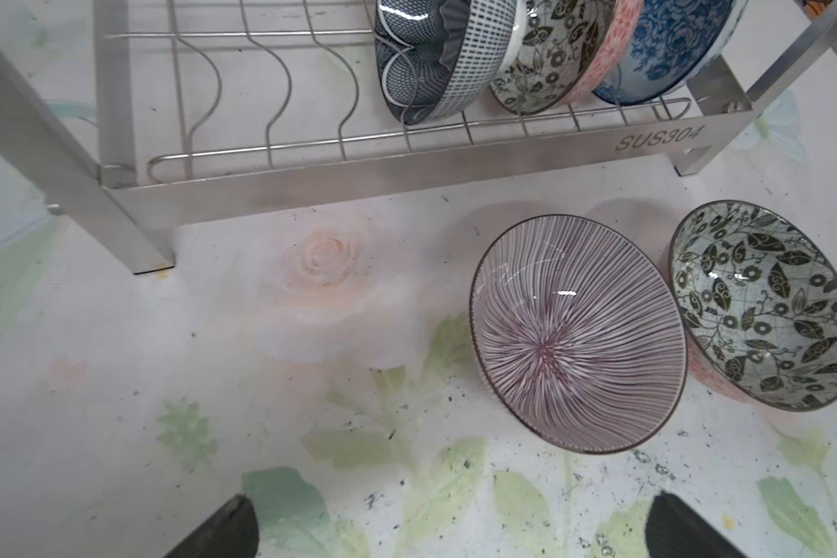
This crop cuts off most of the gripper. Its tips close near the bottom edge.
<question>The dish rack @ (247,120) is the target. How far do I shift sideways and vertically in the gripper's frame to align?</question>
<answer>It's 13 cm left and 6 cm up in the gripper's frame.</answer>
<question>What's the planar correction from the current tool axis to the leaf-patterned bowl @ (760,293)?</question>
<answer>It's 21 cm right and 3 cm down.</answer>
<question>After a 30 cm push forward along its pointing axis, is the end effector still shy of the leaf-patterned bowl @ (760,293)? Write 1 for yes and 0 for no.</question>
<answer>0</answer>
